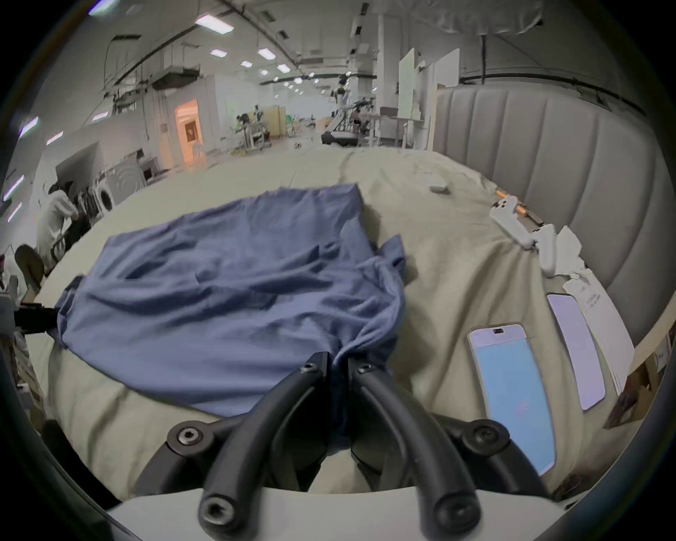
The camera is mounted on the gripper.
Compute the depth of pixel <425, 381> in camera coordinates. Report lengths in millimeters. about 119 millimeters
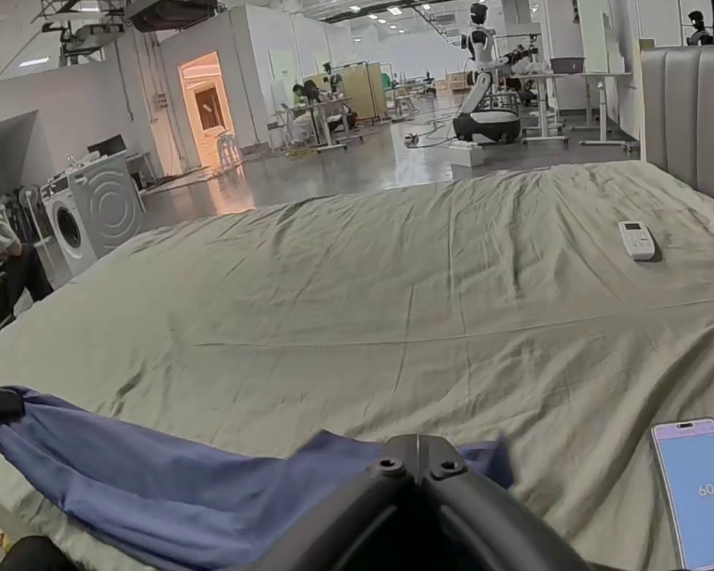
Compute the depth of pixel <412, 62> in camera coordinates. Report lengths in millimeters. about 6812 millimeters
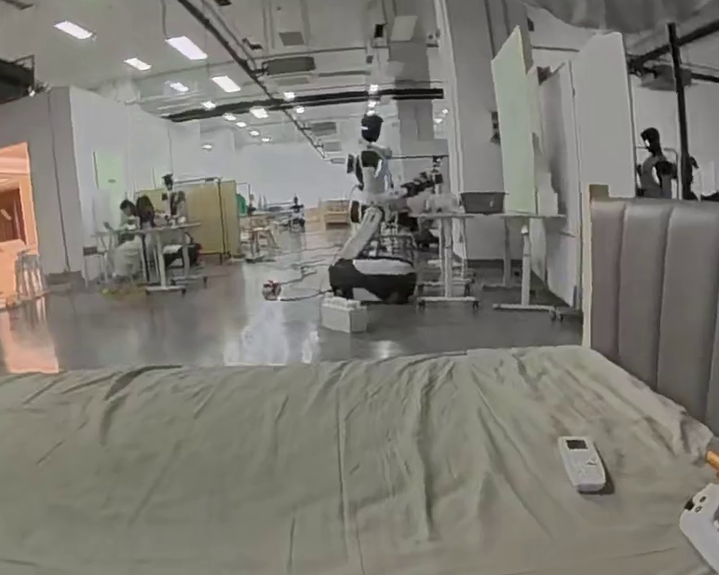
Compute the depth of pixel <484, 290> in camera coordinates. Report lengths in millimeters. about 4953 millimeters
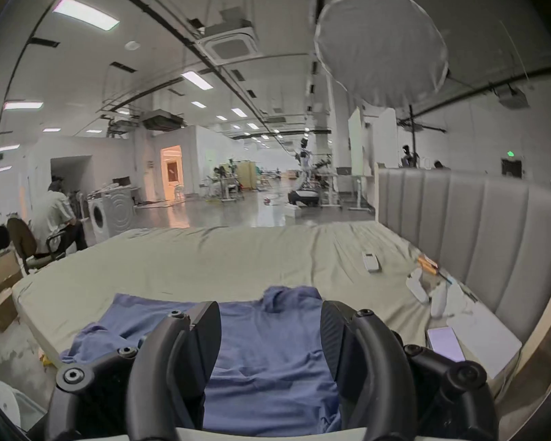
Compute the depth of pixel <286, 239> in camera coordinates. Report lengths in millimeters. about 973 millimeters
